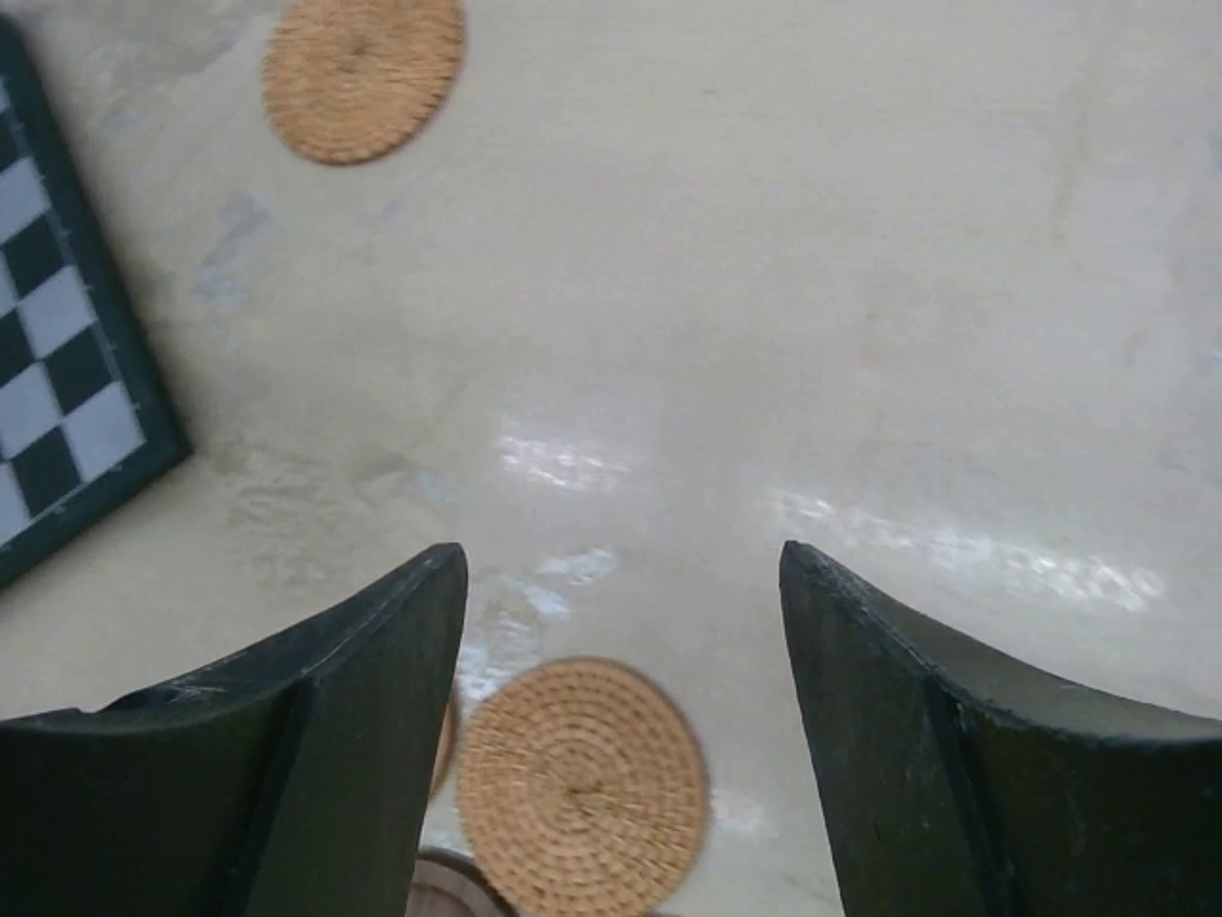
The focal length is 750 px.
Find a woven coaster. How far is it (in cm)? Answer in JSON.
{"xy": [583, 788], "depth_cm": 28.5}
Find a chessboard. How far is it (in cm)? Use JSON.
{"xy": [90, 430], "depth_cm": 34.7}
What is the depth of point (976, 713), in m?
0.067
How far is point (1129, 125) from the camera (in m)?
0.274
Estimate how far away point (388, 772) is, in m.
0.104
